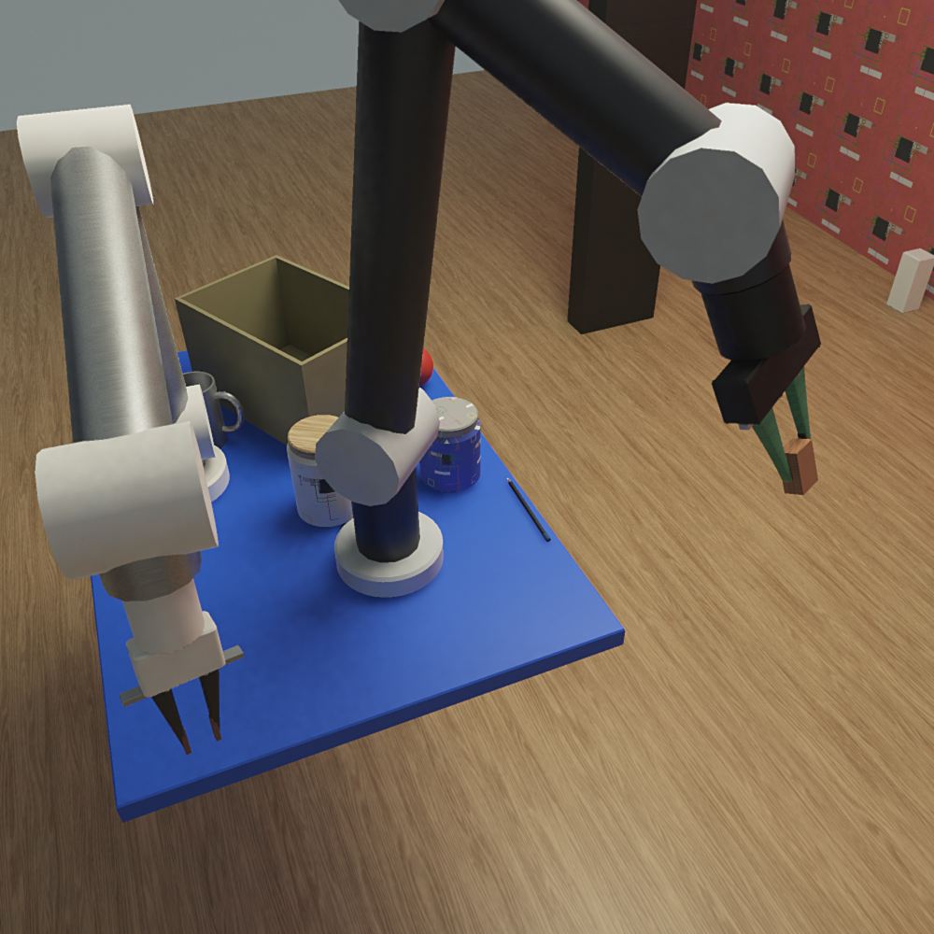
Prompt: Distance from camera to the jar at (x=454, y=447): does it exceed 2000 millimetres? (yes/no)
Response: No

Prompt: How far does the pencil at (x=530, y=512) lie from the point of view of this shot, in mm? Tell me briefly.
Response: The depth is 1189 millimetres.

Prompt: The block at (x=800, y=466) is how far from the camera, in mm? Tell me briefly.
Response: Around 804 millimetres.

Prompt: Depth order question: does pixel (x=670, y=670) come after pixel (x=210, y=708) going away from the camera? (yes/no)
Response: Yes

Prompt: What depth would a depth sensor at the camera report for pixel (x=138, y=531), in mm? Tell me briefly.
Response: I'd say 641 millimetres.

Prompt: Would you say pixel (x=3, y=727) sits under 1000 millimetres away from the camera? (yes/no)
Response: No

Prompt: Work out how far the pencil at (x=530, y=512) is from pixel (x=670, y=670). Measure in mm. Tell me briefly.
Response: roughly 864 millimetres

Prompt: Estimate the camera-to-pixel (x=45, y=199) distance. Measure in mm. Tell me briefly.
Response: It's roughly 898 millimetres from the lens.

